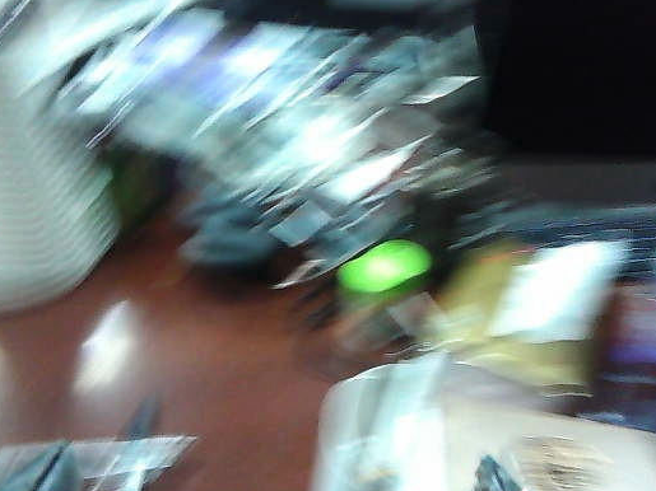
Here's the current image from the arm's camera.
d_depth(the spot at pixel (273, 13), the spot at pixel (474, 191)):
46.9 centimeters
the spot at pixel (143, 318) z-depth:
55.2 centimeters
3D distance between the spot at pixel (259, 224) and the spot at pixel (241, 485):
32.4 centimeters
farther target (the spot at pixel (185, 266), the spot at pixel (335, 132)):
The spot at pixel (335, 132)
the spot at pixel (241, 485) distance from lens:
41.1 centimeters
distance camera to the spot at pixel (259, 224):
67.0 centimeters
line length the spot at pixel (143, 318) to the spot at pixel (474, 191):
34.9 centimeters
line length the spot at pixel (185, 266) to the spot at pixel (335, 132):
41.7 centimeters
